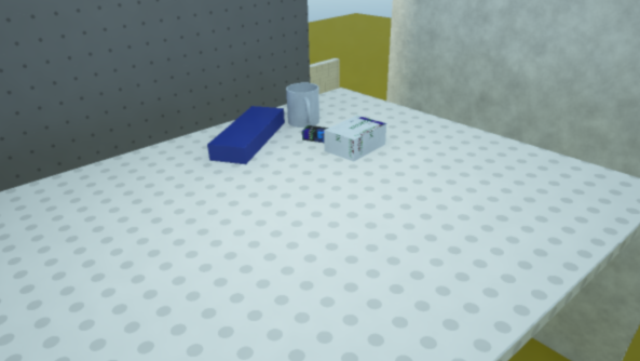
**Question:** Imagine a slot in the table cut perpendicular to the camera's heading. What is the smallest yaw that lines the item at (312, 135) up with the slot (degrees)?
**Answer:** 21

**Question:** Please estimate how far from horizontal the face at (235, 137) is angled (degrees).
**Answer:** 0

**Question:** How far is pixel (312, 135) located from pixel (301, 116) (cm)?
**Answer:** 9.4

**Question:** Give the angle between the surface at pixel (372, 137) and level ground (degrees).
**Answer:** 89

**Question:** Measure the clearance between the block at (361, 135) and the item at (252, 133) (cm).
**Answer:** 14.5

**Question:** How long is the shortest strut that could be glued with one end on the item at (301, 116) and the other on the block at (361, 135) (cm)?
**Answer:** 9.8

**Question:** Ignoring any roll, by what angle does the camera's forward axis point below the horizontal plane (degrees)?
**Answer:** 28

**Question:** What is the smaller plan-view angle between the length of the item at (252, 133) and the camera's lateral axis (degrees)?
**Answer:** 74

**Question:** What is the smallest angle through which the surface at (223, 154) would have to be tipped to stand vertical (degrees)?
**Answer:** 0

